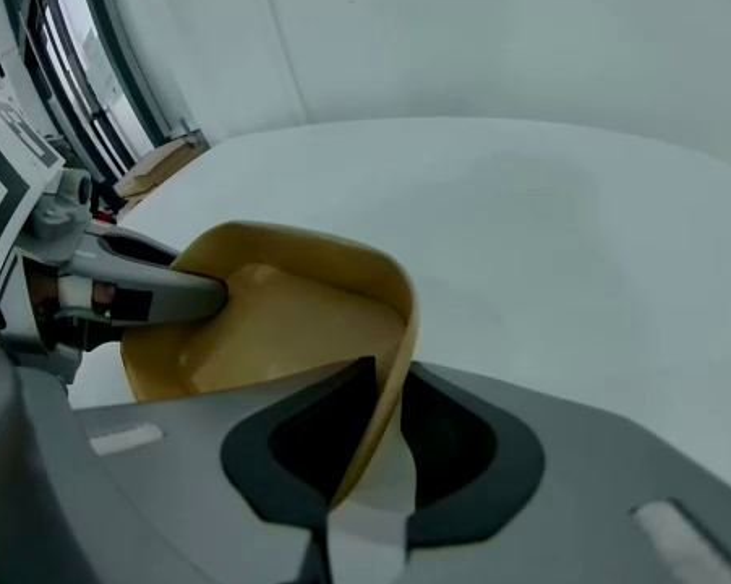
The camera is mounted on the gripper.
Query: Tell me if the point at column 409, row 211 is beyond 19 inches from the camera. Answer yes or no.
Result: No
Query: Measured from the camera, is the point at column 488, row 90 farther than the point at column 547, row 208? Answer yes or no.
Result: Yes
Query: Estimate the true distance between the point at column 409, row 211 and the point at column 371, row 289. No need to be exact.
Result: Roughly 4 inches
